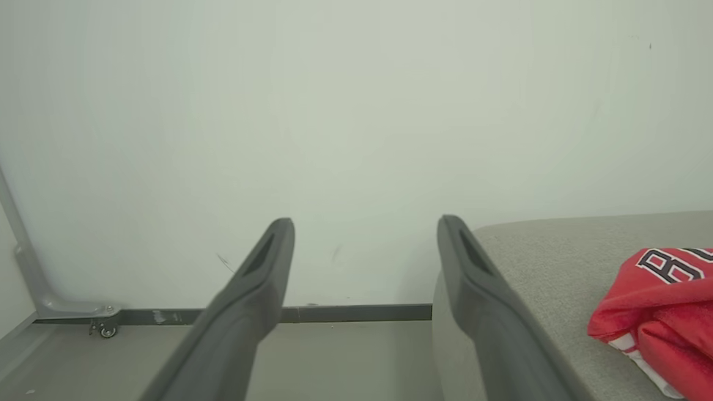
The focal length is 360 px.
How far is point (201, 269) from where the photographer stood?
2.911 feet

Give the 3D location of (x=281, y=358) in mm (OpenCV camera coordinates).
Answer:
(-175, 370, 815)

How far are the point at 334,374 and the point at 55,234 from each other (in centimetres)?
77.2

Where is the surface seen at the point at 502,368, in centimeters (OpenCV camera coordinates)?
(2.9, 3.3, 6.9)

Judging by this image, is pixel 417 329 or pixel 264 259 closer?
pixel 264 259

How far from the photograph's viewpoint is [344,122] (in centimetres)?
75.2

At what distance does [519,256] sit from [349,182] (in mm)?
407

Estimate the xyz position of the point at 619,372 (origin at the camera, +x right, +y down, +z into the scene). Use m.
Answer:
(0.219, 0.142, 0.287)

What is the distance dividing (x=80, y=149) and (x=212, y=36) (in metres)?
0.402

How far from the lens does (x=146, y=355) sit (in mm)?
830

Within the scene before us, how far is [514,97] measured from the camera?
713mm

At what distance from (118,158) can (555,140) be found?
36.04 inches

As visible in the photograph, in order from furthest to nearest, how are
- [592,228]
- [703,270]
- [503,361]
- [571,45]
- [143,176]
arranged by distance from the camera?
[143,176]
[571,45]
[592,228]
[703,270]
[503,361]

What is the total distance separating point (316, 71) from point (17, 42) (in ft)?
2.030

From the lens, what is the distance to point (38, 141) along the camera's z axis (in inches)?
31.60

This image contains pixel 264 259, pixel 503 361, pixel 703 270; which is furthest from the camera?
pixel 703 270

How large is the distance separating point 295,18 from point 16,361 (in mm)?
1015

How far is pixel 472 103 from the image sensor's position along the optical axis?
28.49 inches

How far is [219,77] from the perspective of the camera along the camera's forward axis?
0.741 metres

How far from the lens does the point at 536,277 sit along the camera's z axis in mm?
427

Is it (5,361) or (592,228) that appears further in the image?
(5,361)

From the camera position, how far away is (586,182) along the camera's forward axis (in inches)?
29.80

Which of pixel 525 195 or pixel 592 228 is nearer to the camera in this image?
pixel 592 228
